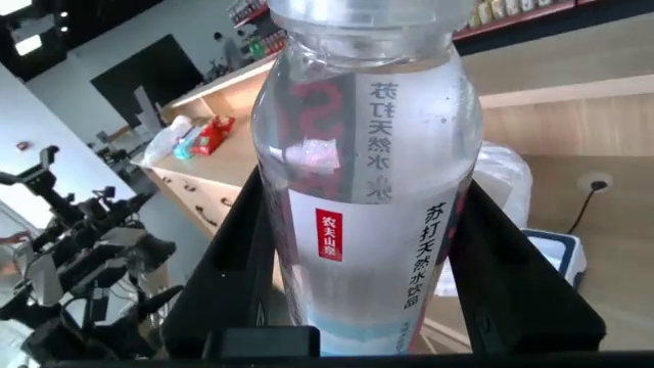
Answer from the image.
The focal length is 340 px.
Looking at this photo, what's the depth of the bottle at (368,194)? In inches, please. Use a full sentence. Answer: Measured from the camera, the bottle at (368,194) is 3.0 in away.
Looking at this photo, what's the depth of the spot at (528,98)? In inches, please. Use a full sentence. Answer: Measured from the camera, the spot at (528,98) is 21.5 in away.
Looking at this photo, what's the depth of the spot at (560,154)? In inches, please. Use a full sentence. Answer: Measured from the camera, the spot at (560,154) is 28.0 in away.
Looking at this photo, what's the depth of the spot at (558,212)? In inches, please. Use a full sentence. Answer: Measured from the camera, the spot at (558,212) is 24.9 in away.
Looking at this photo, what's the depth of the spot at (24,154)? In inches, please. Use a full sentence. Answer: Measured from the camera, the spot at (24,154) is 131.4 in away.
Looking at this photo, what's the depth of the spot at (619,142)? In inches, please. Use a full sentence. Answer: Measured from the camera, the spot at (619,142) is 24.1 in away.
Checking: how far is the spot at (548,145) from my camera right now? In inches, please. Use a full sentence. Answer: The distance from the camera to the spot at (548,145) is 28.1 in.
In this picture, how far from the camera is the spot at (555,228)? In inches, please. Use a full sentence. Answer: Seen from the camera, the spot at (555,228) lies at a depth of 24.1 in.
